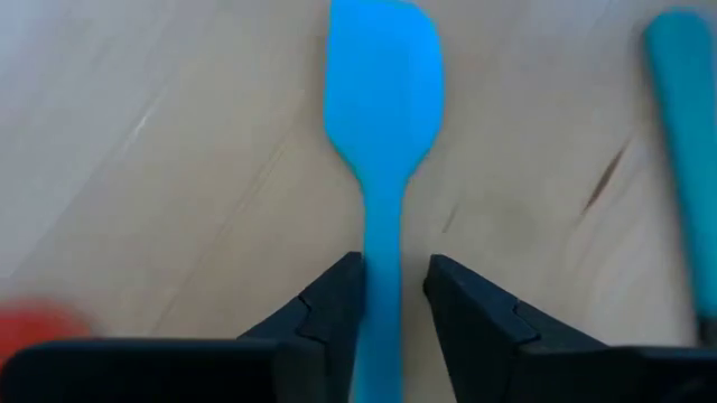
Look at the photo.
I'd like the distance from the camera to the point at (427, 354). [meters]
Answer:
0.096 m
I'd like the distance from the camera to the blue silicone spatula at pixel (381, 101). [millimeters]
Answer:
104 mm
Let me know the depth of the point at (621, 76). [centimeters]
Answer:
11.2 cm
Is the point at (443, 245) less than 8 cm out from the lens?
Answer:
no
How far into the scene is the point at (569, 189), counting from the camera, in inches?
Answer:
4.1 in
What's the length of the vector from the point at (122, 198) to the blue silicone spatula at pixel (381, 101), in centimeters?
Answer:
8.0 cm
